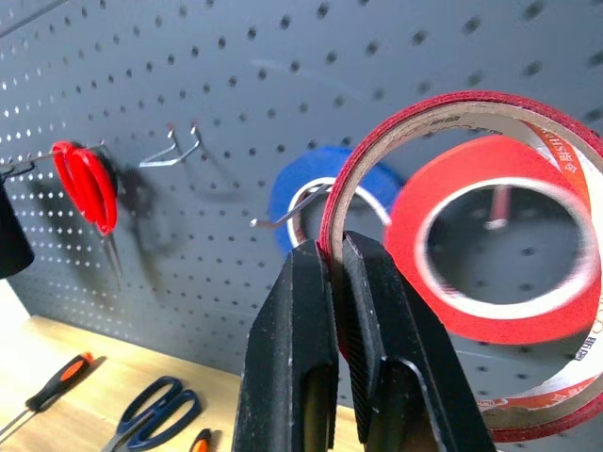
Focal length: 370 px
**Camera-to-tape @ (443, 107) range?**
0.09 m

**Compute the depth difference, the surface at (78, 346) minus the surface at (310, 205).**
0.29 m

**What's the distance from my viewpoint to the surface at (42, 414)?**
0.44 m

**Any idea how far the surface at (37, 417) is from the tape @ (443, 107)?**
0.56 m

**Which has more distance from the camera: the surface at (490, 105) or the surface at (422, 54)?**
the surface at (422, 54)

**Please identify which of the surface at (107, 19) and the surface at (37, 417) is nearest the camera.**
the surface at (107, 19)

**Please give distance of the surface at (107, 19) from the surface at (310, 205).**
0.22 m

